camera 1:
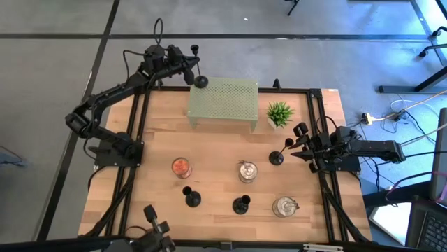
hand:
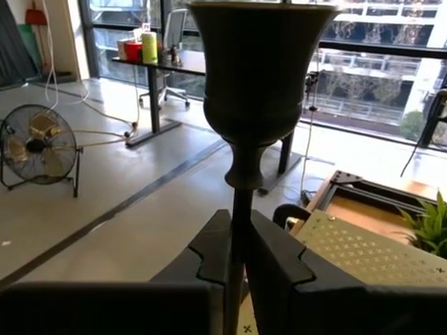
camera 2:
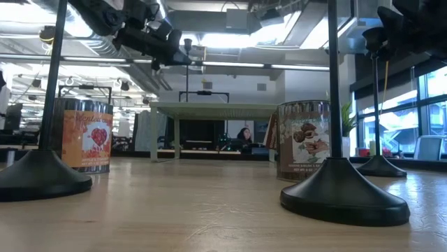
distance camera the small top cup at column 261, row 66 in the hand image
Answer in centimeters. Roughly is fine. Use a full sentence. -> The depth of the small top cup at column 261, row 66 in the hand image is 7 cm.
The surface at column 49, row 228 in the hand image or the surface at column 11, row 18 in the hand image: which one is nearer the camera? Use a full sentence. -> Between the surface at column 49, row 228 in the hand image and the surface at column 11, row 18 in the hand image, the one closer to the camera is the surface at column 49, row 228 in the hand image.
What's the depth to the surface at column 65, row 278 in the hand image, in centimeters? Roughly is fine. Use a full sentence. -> From where the picture was taken, the surface at column 65, row 278 in the hand image is about 149 cm away.
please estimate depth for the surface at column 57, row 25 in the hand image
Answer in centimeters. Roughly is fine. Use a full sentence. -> Measured from the camera, the surface at column 57, row 25 in the hand image is 447 cm away.
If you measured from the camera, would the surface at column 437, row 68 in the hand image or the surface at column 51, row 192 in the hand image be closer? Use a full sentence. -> Between the surface at column 437, row 68 in the hand image and the surface at column 51, row 192 in the hand image, the one that comes first in depth is the surface at column 51, row 192 in the hand image.
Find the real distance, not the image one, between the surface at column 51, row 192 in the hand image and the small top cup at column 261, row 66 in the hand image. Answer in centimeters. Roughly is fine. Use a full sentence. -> The distance separating the surface at column 51, row 192 in the hand image and the small top cup at column 261, row 66 in the hand image is roughly 245 cm.
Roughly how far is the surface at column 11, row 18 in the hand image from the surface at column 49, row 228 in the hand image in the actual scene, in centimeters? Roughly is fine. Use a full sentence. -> The vector from the surface at column 11, row 18 in the hand image to the surface at column 49, row 228 in the hand image has a length of 391 cm.
